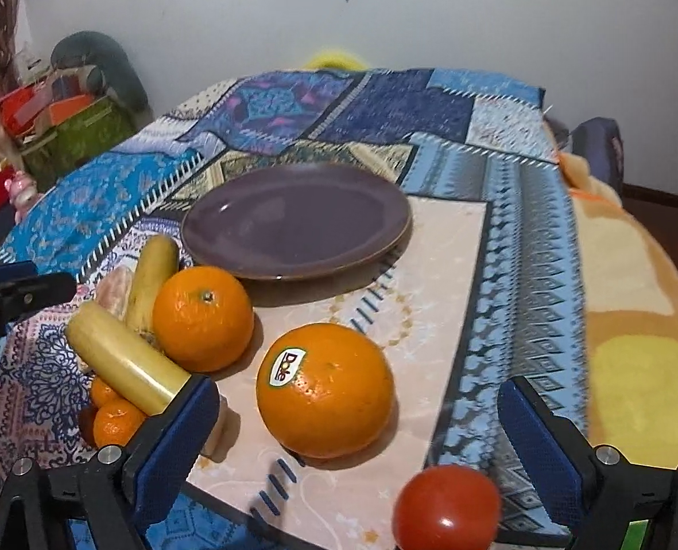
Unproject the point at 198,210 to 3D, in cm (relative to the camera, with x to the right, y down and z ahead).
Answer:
(-12.8, -6.0, 30.4)

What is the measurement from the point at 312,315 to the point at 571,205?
0.870ft

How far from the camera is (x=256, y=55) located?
47.35 inches

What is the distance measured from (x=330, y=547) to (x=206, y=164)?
42.3 cm

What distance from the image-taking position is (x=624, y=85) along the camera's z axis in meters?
0.941

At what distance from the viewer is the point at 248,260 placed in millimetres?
263

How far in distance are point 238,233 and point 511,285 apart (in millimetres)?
222

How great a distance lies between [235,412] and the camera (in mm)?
181

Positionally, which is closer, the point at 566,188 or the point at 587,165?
the point at 566,188

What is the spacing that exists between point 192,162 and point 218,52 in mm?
1163

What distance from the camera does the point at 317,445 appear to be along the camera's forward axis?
0.143 metres

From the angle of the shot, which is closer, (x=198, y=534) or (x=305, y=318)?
(x=198, y=534)

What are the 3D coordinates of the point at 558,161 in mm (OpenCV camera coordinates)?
(275, -147, 372)

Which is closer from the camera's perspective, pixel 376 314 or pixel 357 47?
pixel 376 314

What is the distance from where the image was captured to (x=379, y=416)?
14.8 cm

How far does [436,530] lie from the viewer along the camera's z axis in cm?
10.5

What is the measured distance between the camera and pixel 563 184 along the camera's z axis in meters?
0.334
